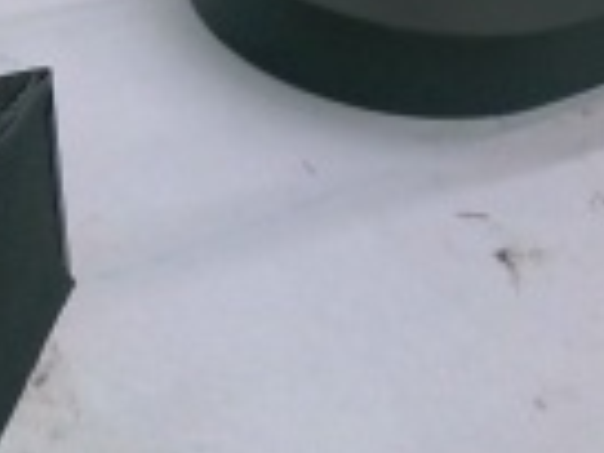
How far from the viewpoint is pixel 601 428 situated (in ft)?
0.697

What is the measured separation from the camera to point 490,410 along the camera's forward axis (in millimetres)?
212

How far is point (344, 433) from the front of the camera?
0.205 m

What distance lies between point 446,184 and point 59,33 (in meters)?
0.129

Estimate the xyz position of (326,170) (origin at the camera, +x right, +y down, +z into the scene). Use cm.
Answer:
(0.7, -1.6, 26.4)

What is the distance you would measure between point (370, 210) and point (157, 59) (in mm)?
86

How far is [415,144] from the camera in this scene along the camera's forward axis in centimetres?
27.6

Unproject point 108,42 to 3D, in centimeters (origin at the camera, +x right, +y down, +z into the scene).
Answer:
(-6.0, -5.8, 29.7)

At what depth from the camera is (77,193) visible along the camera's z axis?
0.247 meters

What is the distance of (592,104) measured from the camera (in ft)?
0.984

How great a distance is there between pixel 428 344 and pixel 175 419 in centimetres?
6.0

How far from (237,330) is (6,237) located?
0.133 m

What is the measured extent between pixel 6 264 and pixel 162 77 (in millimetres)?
202

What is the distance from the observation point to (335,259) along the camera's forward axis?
0.786 feet

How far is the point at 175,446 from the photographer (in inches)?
7.81

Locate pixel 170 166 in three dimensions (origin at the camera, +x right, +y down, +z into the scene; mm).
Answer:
(-35, -16, 258)

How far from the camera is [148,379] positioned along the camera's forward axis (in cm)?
20.9
